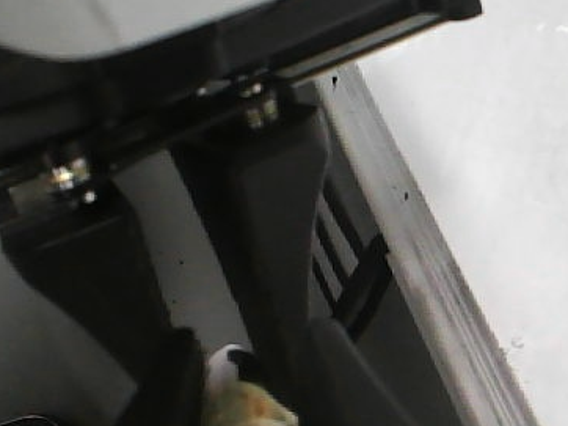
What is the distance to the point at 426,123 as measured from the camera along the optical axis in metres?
0.30

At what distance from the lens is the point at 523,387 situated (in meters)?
0.26

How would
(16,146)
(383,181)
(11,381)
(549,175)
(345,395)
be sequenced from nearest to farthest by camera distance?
(345,395), (16,146), (549,175), (383,181), (11,381)

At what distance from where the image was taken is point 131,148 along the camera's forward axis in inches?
5.34

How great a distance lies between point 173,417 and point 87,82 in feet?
0.20

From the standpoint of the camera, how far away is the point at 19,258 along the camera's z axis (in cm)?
12.6

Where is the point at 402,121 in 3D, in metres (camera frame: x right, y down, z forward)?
(0.047, -0.036, 0.305)

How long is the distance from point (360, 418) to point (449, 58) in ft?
0.77

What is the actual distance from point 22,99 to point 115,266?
3.3 centimetres

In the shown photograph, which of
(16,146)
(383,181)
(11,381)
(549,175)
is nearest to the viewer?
(16,146)

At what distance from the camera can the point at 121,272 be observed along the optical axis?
13.6 centimetres

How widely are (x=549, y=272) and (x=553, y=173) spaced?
33 mm

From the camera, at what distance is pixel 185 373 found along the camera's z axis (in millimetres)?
96

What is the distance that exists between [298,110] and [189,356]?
2.22 inches

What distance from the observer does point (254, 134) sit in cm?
13.6

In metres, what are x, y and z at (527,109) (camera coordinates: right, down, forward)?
(0.085, -0.036, 0.273)

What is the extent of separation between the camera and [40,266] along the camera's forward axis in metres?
0.13

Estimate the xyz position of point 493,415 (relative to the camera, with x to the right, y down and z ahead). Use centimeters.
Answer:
(6.8, 6.6, 26.1)

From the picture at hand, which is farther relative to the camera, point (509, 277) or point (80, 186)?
point (509, 277)

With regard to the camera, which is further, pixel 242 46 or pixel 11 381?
pixel 11 381

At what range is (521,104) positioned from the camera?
274 mm

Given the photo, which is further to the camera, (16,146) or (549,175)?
(549,175)
